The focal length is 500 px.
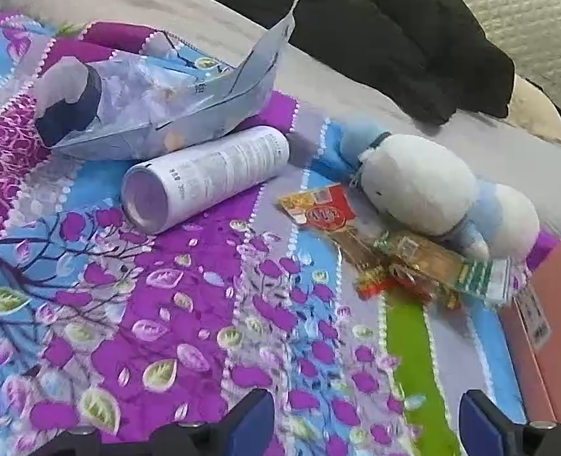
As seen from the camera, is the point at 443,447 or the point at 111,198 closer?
the point at 443,447

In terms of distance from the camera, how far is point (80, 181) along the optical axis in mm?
392

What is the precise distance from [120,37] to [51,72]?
249 millimetres

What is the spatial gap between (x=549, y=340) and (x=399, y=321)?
15.0 cm

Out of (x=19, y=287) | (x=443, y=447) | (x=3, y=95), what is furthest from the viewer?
(x=3, y=95)

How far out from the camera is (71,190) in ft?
1.252

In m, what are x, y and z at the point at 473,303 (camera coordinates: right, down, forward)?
(0.212, 0.081, 0.517)

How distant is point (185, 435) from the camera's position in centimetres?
9.3

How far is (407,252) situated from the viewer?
19.39 inches

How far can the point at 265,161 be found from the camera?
0.500 metres

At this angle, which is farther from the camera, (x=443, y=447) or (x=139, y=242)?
(x=139, y=242)

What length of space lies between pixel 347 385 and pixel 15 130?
371 mm

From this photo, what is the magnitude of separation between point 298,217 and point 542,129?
1.015 m

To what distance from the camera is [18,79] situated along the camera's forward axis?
0.474 m

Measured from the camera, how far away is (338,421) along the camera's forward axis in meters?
0.321

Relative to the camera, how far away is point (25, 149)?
403 millimetres

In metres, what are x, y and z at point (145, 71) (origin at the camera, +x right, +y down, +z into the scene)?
(-0.148, -0.167, 0.504)

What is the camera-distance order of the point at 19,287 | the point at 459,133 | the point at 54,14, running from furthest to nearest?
the point at 459,133, the point at 54,14, the point at 19,287

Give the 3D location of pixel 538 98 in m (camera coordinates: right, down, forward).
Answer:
(0.706, -0.386, 1.242)

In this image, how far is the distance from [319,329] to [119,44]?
424mm

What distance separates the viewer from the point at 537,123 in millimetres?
1208

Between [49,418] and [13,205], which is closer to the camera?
[49,418]

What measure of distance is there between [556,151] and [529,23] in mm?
1054
